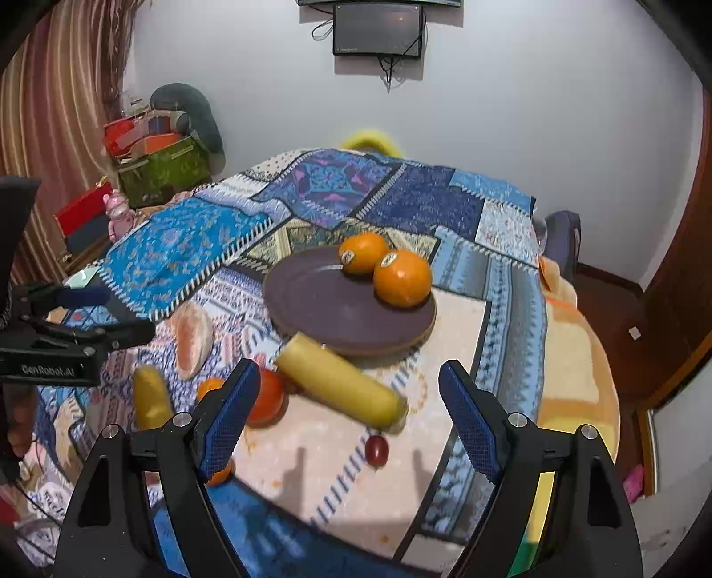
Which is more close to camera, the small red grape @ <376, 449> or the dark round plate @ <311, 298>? Should be the small red grape.
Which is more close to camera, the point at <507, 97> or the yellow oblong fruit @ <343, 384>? Should be the yellow oblong fruit @ <343, 384>.
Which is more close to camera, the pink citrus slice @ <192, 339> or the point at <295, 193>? Should be the pink citrus slice @ <192, 339>.
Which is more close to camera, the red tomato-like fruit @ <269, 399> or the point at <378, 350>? Should be the red tomato-like fruit @ <269, 399>.
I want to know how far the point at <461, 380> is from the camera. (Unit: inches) 3.6 in or so.
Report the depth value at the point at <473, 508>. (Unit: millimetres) Roughly 152 mm.
